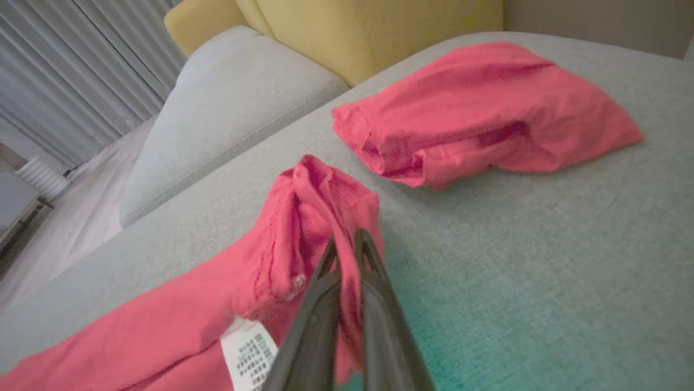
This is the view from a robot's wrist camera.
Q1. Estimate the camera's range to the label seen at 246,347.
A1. The camera is 0.11 m from the label seen at 246,347.

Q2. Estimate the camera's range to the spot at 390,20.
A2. The camera is 0.43 m from the spot at 390,20.

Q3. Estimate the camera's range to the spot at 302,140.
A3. The camera is 0.30 m from the spot at 302,140.

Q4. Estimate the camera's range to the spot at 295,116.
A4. The camera is 0.51 m from the spot at 295,116.

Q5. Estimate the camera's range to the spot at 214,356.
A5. The camera is 0.11 m from the spot at 214,356.

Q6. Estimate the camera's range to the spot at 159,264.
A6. The camera is 0.24 m from the spot at 159,264.

